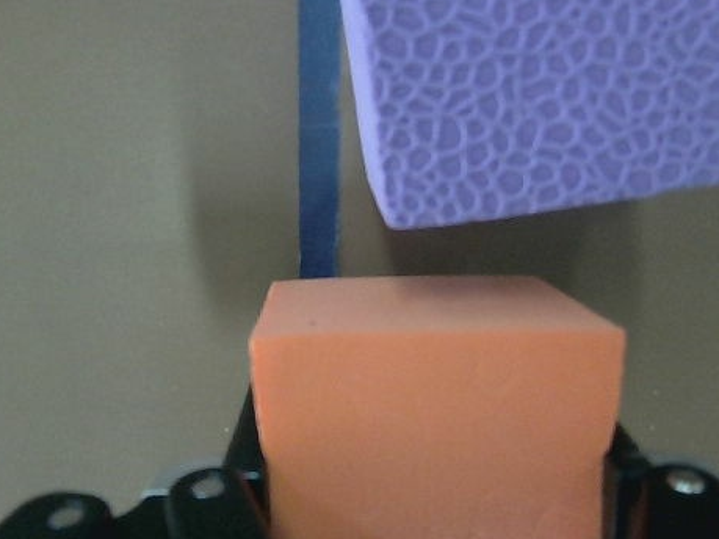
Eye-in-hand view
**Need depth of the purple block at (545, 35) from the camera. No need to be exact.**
The camera depth at the purple block at (545, 35) is 11 cm.

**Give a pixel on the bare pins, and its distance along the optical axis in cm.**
The camera can't see the bare pins from here.

